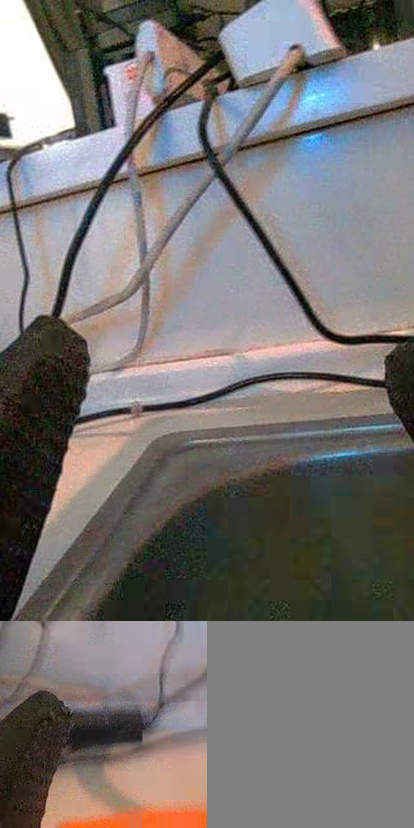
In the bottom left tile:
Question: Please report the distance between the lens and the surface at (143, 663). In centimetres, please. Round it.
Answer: ~48 cm.

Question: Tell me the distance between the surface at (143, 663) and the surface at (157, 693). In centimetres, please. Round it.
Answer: ~4 cm.

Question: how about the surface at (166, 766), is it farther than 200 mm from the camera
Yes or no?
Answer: Yes.

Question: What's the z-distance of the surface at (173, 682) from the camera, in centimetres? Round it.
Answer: ~48 cm.

